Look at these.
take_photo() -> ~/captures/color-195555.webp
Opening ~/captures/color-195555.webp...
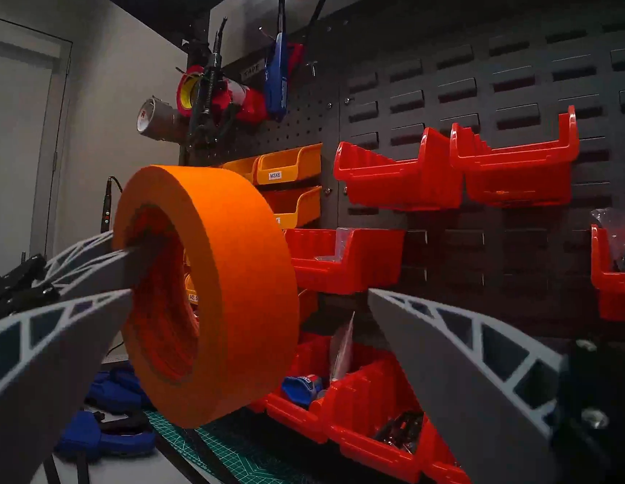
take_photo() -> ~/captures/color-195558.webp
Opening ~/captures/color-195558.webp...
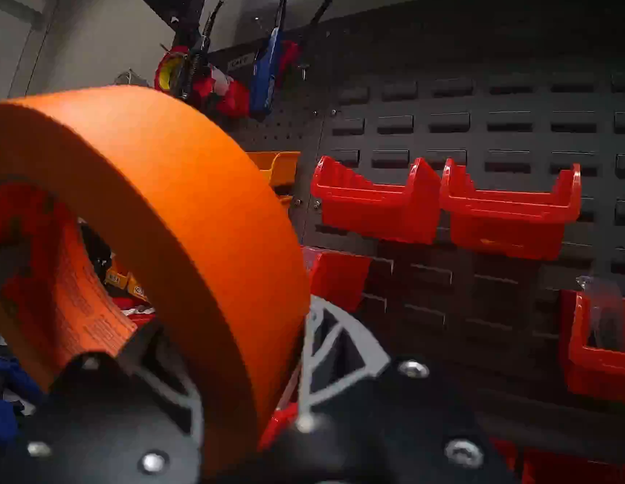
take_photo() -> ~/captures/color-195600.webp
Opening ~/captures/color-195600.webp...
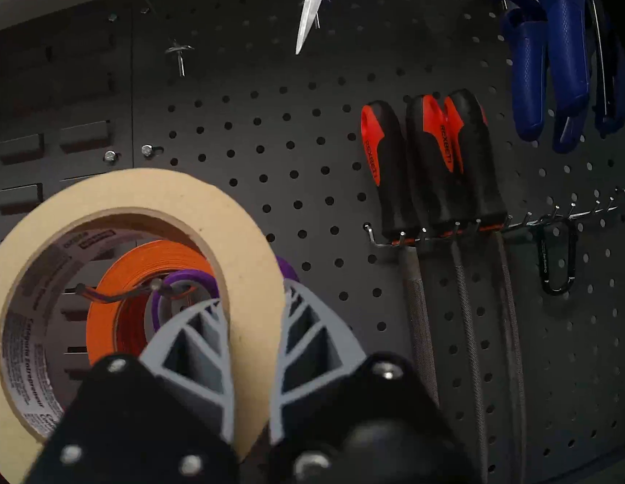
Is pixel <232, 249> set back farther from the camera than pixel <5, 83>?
no

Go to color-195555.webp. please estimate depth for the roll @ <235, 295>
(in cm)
12.2cm

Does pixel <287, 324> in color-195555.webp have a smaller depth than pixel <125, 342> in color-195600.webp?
yes

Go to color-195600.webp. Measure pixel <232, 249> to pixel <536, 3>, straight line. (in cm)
29.2cm

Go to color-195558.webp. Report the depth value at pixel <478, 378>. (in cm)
41.5cm

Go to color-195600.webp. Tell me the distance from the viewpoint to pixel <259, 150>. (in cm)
28.7cm

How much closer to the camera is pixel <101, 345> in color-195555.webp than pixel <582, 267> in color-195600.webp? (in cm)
19.8cm

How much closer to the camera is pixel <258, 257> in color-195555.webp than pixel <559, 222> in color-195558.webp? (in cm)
12.8cm

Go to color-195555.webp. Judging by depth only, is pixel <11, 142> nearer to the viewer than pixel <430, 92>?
no

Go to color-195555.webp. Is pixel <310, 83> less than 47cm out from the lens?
no

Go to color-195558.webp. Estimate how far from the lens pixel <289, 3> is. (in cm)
78.3cm

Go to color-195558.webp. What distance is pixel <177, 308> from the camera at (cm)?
7.3cm

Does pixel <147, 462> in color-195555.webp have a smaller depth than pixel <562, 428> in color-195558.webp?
no

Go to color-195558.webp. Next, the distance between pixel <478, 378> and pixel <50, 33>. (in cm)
259.0cm

